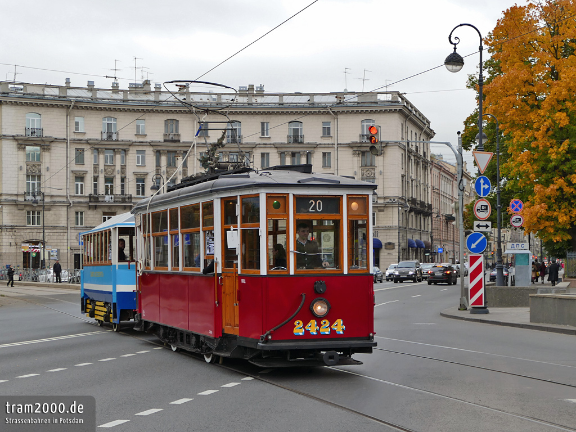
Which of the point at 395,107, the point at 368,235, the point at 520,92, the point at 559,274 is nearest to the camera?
the point at 368,235

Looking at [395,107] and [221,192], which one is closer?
[221,192]

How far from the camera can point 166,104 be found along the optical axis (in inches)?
2899

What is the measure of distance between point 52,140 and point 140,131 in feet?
27.7

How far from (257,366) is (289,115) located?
66.2 metres

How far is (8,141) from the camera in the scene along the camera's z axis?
70.8 meters

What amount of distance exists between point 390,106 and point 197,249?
66342mm

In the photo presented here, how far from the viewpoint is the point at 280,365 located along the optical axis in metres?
10.4

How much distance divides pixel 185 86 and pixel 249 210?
8.86m

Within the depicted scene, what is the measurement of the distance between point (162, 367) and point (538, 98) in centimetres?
2578

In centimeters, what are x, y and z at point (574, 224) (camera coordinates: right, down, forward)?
(1233, 35, 3238)

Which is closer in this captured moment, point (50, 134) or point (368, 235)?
point (368, 235)

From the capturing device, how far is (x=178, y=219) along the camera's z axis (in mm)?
13242

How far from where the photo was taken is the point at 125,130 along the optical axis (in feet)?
245

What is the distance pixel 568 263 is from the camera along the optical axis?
3434 cm

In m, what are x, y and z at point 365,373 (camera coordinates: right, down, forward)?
(1.10, 2.24, 10.68)

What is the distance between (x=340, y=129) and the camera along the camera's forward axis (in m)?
77.1

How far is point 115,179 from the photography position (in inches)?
2933

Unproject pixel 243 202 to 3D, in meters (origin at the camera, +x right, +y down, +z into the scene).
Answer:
(-0.64, -0.19, 10.92)

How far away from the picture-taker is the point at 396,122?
3051 inches

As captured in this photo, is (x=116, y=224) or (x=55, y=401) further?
(x=116, y=224)

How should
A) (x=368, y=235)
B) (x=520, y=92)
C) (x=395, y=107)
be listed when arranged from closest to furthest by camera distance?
(x=368, y=235)
(x=520, y=92)
(x=395, y=107)

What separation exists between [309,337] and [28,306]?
2268 centimetres
